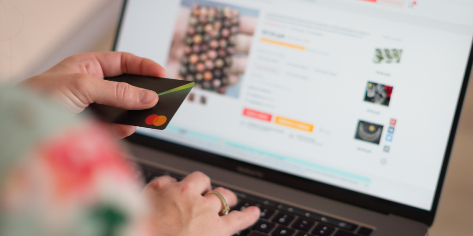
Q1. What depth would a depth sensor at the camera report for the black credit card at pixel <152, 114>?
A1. 22.8 centimeters

